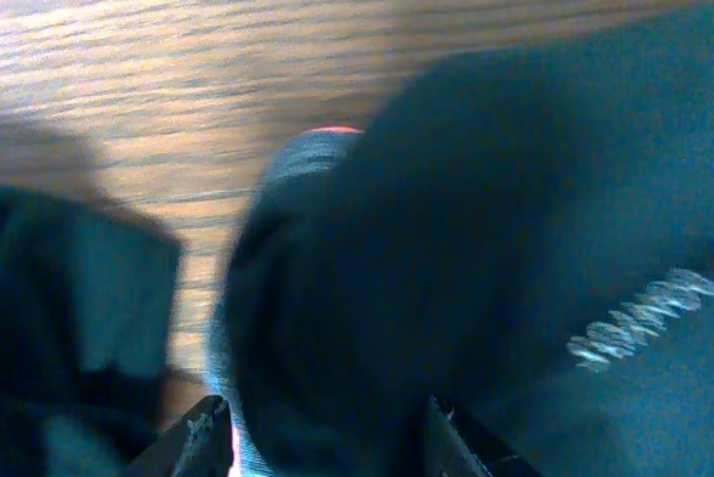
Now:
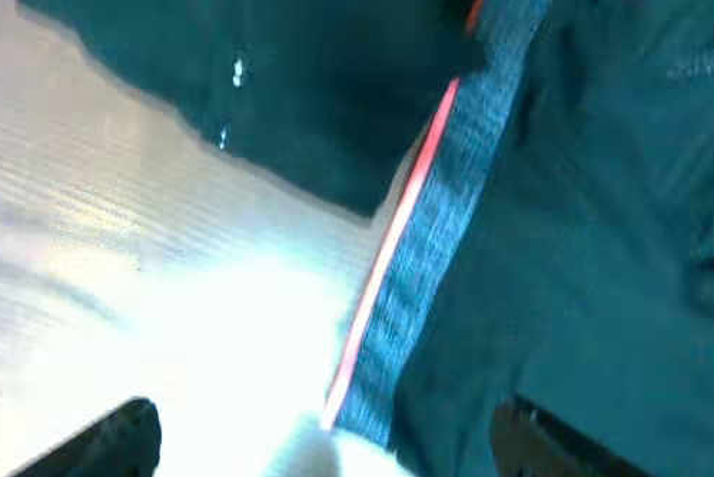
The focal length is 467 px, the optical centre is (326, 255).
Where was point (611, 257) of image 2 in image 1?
out of view
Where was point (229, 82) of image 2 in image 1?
out of view
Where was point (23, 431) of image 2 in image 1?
out of view
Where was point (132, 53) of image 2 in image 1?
out of view
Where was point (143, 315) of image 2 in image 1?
out of view
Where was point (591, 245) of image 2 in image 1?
out of view
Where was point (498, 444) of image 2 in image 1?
on the gripper
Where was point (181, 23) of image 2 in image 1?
out of view
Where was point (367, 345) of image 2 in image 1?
out of view
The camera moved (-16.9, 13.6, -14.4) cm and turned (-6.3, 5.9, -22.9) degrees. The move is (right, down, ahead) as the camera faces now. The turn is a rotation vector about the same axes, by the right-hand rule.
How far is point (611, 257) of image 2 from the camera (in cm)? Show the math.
In image 1: out of view, so can't triangulate
Depth by eye ≈ 30.0 cm
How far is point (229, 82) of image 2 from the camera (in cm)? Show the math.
In image 1: out of view, so can't triangulate
Depth by eye ≈ 25.0 cm
